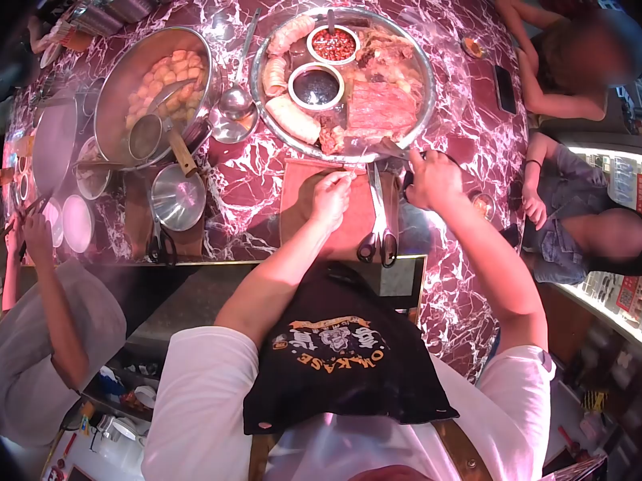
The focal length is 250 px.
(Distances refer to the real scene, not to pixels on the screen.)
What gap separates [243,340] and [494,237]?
15.75 inches

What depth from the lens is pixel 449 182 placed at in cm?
36.6

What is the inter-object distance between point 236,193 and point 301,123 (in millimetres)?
218

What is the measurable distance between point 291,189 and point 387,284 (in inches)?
45.86

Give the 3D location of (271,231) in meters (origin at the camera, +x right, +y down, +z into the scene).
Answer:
(-0.115, -0.021, 0.572)

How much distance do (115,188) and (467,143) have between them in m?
0.985

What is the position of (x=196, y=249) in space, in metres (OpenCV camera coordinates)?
(-0.308, 0.020, 0.554)

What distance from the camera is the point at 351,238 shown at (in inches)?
22.99

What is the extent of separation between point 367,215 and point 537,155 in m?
0.621

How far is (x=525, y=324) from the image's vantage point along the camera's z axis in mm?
255

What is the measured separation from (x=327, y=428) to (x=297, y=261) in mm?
290

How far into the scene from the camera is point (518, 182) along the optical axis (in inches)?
22.52

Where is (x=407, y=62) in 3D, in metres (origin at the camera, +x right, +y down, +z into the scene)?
(0.217, -0.460, 0.481)

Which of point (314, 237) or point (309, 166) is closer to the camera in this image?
point (314, 237)

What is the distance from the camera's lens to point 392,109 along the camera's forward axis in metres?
0.473

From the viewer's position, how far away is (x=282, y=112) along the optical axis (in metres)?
0.468

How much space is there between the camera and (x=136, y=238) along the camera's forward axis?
0.549 meters

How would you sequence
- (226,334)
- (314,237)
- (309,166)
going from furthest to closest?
(309,166)
(314,237)
(226,334)

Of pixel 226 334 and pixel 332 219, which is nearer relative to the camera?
pixel 226 334

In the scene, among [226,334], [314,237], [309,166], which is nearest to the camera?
[226,334]

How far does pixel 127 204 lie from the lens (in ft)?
1.754

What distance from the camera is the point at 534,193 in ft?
1.604
